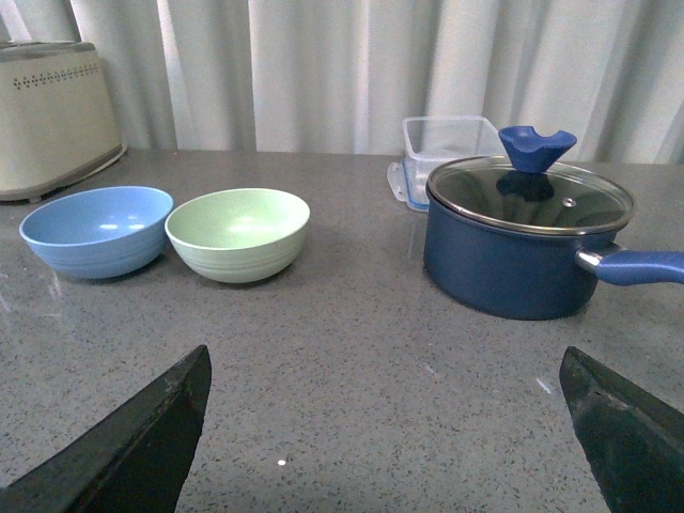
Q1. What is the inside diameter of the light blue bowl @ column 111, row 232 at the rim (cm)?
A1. About 13 cm

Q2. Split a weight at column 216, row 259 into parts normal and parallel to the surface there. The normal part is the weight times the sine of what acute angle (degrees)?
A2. About 14 degrees

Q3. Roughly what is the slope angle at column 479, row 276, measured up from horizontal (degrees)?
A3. About 87 degrees

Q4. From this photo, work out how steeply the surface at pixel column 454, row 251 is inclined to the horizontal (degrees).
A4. About 87 degrees

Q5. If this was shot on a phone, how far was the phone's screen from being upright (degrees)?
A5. About 30 degrees

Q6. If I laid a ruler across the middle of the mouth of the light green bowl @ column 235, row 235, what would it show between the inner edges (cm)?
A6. About 13 cm

